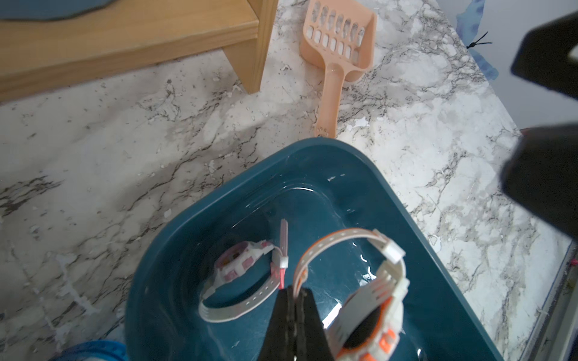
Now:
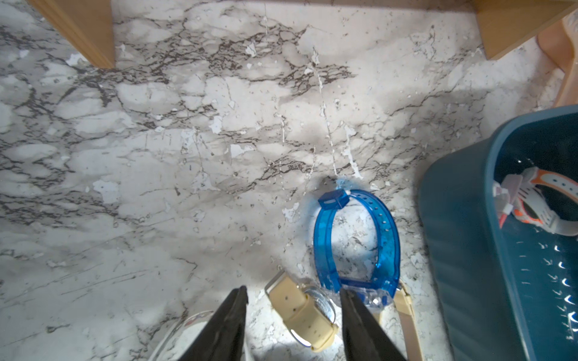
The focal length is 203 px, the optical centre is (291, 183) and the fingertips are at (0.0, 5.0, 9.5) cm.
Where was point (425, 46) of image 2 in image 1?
[164, 107]
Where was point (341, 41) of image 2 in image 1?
[25, 147]
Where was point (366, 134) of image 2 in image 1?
[95, 250]
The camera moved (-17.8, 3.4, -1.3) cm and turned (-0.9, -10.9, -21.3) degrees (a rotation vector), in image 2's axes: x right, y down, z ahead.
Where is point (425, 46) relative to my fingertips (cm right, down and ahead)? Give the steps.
Same point in image 1: (164, 107)
Lens distortion: small
Corrected for the turn = (164, 107) rotated by (0.9, 10.9, 21.3) degrees = (244, 78)
Shift in x = 244 - 425 = -181 px
Pixels from centre = 244 - 291 = -47 px
Depth = (focal length × move right - pixels from centre × move ahead) / shift = (203 × (-17.8) - (-47) × (-1.3)) / (-181) = (-3613.4 - 61.1) / (-181) = -3674.5 / (-181) = 20.3 cm
Right of the camera ≈ 13.4 cm
Down from the camera ≈ -12.9 cm
From the fingertips = (right, down, depth) - fingertips = (13.4, -12.9, 20.3) - (0.0, 5.0, 9.5) = (13.4, -17.9, 10.8) cm
Is that point where the fingertips would close? no
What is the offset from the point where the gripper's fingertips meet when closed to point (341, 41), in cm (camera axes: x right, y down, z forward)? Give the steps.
Same point in image 1: (25, 147)
Lens distortion: small
Corrected for the turn = (25, 147) rotated by (0.9, 10.9, 21.3) degrees = (132, 79)
Shift in x = 132 - 341 = -209 px
Pixels from centre = 132 - 291 = -159 px
Depth = (focal length × move right - pixels from centre × move ahead) / shift = (203 × (-17.8) - (-159) × (-1.3)) / (-209) = (-3613.4 - 206.7) / (-209) = -3820.1 / (-209) = 18.3 cm
Right of the camera ≈ 4.5 cm
Down from the camera ≈ -12.1 cm
From the fingertips = (right, down, depth) - fingertips = (4.5, -12.1, 18.3) - (0.0, 5.0, 9.5) = (4.5, -17.1, 8.8) cm
Is that point where the fingertips would close? no
